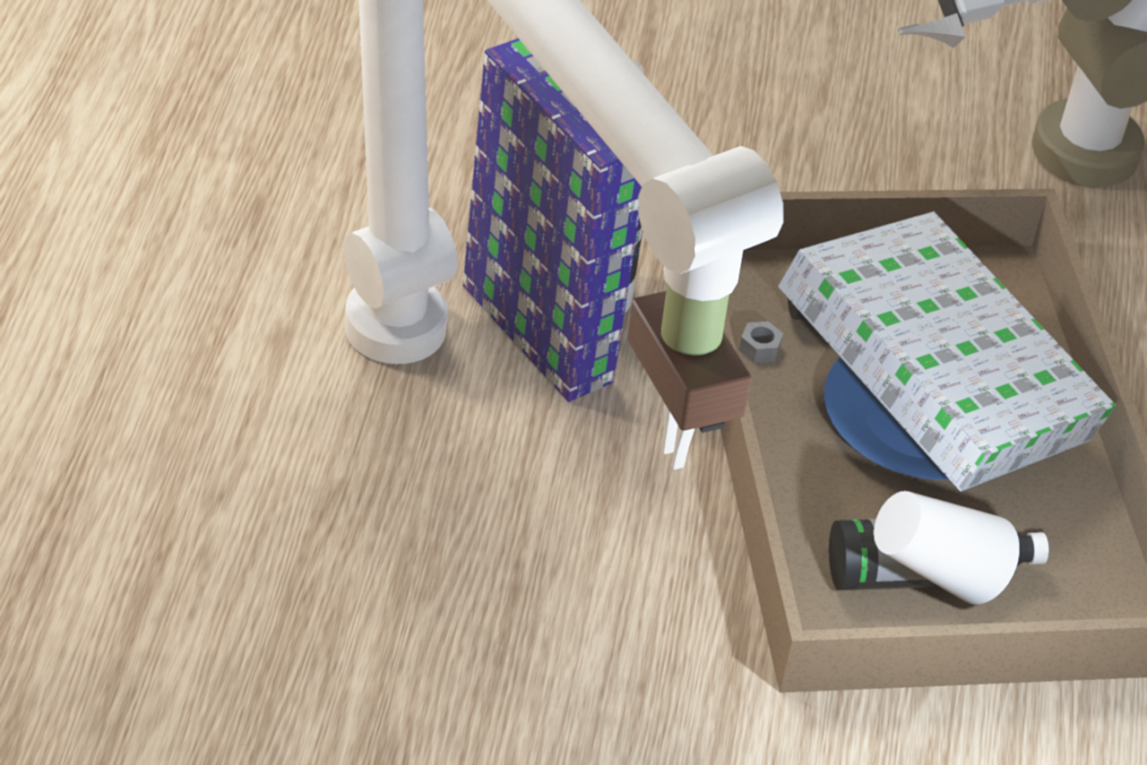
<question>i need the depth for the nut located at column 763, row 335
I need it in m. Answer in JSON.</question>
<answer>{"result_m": 2.76}</answer>
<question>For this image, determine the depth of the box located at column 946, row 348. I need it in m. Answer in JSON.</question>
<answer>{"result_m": 2.59}</answer>
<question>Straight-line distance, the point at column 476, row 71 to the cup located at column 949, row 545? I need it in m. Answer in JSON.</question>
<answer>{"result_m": 0.92}</answer>
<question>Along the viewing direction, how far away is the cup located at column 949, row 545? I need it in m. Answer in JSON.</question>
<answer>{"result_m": 2.40}</answer>
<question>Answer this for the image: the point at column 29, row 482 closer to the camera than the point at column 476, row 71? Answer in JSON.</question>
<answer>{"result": true}</answer>
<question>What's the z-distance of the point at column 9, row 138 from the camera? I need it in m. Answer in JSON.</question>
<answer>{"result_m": 2.87}</answer>
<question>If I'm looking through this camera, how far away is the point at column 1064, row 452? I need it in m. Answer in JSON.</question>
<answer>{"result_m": 2.69}</answer>
